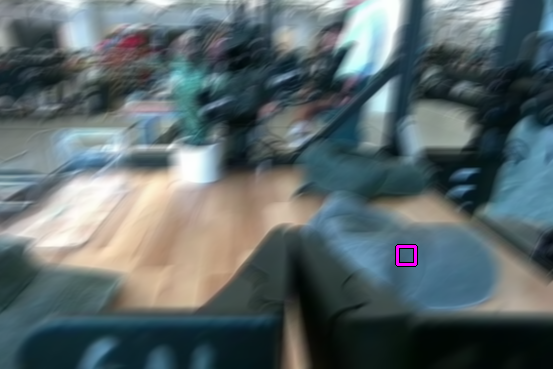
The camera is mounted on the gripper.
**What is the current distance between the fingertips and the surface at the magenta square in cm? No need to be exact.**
Roughly 29 centimeters.

